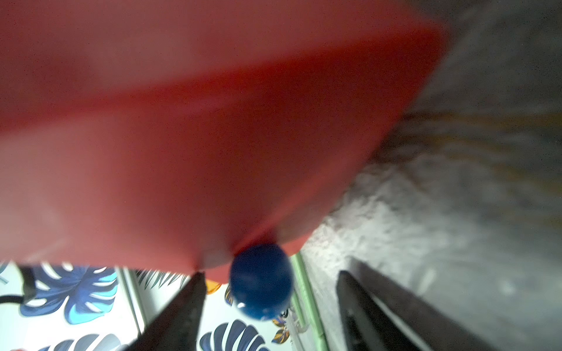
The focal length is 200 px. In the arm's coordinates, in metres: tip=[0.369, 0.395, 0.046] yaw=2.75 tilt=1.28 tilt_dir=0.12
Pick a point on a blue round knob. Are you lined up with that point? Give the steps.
Blue round knob: pixel (268, 297)
Going straight down, the gripper lands at: (339, 257)
Gap right in the picture ≈ 0.005 m (measured in the arm's xy plane; from this camera angle, the point appears left of the landing spot)
Gap up in the picture ≈ 0.018 m (measured in the arm's xy plane; from this camera angle, the point appears below the landing spot)
Picture right, in the arm's axes = (cos(yaw), sin(yaw)) = (cos(2.75), sin(2.75)) = (-0.924, 0.382)
Picture up, in the arm's axes = (-sin(yaw), cos(yaw)) = (-0.382, -0.924)
Move = gap right * picture right + gap up * picture up = 0.005 * (-0.924, 0.382) + 0.018 * (-0.382, -0.924) = (-0.011, -0.015) m
Target = tip + move = (0.369, 0.395) + (-0.011, -0.015) = (0.358, 0.380) m
Length of the move = sqrt((-0.011)^2 + (-0.015)^2) = 0.019 m
Lined up (within 0.02 m)? 0.019 < 0.02, so yes
